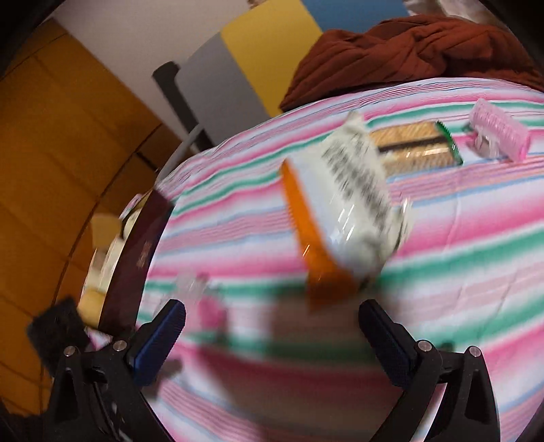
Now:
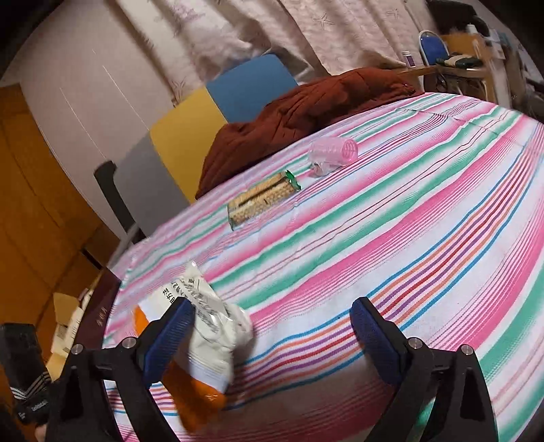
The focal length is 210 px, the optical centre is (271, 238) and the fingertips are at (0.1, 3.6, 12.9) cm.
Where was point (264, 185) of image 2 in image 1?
[409, 134]
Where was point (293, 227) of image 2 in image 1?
[456, 238]
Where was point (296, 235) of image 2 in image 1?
[461, 258]
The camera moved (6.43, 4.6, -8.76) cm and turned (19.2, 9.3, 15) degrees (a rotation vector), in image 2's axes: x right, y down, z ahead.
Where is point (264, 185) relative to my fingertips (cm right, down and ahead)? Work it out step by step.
In image 1: (409, 134)
Lens distortion: too large to triangulate
Depth by eye ≈ 28.4 cm
Right of the camera = (x - centre x) × depth / focal length = (264 - 271) × 28.4 / 210 = -0.9 cm
Down from the camera = (y - centre y) × depth / focal length = (185 - 238) × 28.4 / 210 = -7.2 cm
From the fingertips = (right, down, depth) - fingertips = (-0.9, -7.2, 28.4) - (0.1, 3.6, 12.9) = (-1.0, -10.8, 15.5) cm
Between the fingers? no
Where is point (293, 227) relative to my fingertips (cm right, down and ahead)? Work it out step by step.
In image 1: (456, 238)
Lens distortion: too large to triangulate
Depth by eye ≈ 21.0 cm
Right of the camera = (x - centre x) × depth / focal length = (293 - 271) × 21.0 / 210 = 2.2 cm
Down from the camera = (y - centre y) × depth / focal length = (227 - 238) × 21.0 / 210 = -1.1 cm
From the fingertips = (right, down, depth) - fingertips = (2.2, -1.1, 21.0) - (0.1, 3.6, 12.9) = (2.1, -4.7, 8.1) cm
Between the fingers? no
